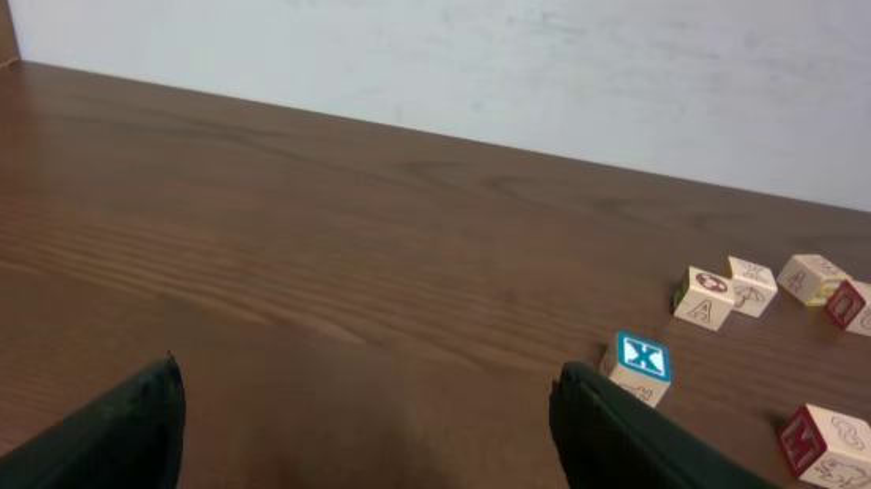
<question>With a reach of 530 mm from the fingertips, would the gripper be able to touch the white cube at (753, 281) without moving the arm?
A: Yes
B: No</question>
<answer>A</answer>
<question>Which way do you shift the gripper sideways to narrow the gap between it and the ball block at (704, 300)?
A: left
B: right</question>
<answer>B</answer>
